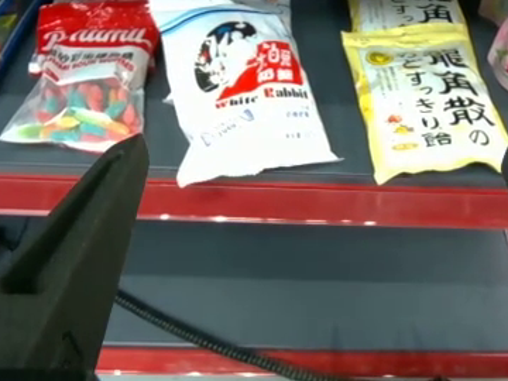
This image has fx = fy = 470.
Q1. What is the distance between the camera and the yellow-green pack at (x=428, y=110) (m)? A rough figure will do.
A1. 0.36 m

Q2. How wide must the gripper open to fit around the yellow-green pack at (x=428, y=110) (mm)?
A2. 101 mm

